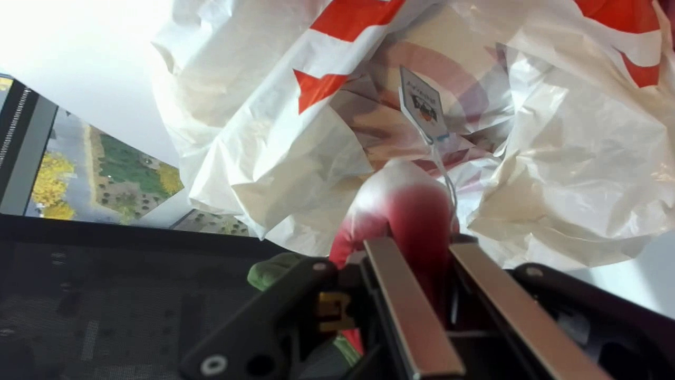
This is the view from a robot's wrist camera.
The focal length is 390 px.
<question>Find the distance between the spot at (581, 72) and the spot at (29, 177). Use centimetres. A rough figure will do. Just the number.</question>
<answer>119</answer>
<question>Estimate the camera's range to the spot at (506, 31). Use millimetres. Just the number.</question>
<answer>231</answer>
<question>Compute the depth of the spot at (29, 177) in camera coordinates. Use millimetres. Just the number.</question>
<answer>981</answer>
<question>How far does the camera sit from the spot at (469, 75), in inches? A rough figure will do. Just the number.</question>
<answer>12</answer>
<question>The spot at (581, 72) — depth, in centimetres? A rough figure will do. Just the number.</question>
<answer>23</answer>
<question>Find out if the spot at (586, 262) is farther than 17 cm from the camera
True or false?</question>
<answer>true</answer>
